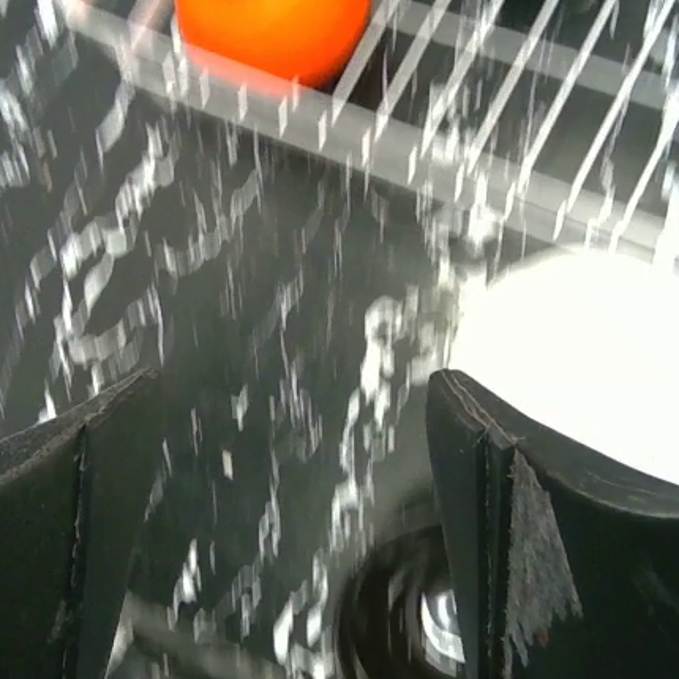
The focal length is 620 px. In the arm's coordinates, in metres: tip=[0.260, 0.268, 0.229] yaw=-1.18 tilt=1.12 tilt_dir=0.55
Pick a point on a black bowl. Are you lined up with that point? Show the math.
Black bowl: pixel (431, 629)
Going straight down, the gripper lands at: (421, 417)
Error right in the image ≈ 0.000 m
Error up in the image ≈ -0.109 m
Image right, in the arm's axes = (cos(yaw), sin(yaw)) = (cos(-1.18), sin(-1.18)) = (0.381, -0.925)
Image up, in the arm's axes = (-sin(yaw), cos(yaw)) = (0.925, 0.381)
Move = error right * image right + error up * image up = 0.000 * (0.381, -0.925) + (-0.109) * (0.925, 0.381) = (-0.101, -0.042) m
Target = tip + move = (0.260, 0.268) + (-0.101, -0.042) = (0.159, 0.226) m
Distance to move = sqrt((-0.101)^2 + (-0.042)^2) = 0.109 m
Lined up (within 0.02 m)? 0.109 >= 0.02, so no
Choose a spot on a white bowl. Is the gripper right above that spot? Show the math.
White bowl: pixel (599, 360)
Going straight down, the gripper lands at: (421, 417)
Error right in the image ≈ 0.086 m
Error up in the image ≈ 0.020 m
Image right, in the arm's axes = (cos(yaw), sin(yaw)) = (cos(-1.18), sin(-1.18)) = (0.381, -0.925)
Image up, in the arm's axes = (-sin(yaw), cos(yaw)) = (0.925, 0.381)
Move = error right * image right + error up * image up = 0.086 * (0.381, -0.925) + 0.020 * (0.925, 0.381) = (0.051, -0.072) m
Target = tip + move = (0.260, 0.268) + (0.051, -0.072) = (0.311, 0.196) m
Distance to move = sqrt(0.051^2 + (-0.072)^2) = 0.088 m
Lined up (within 0.02 m)? 0.088 >= 0.02, so no
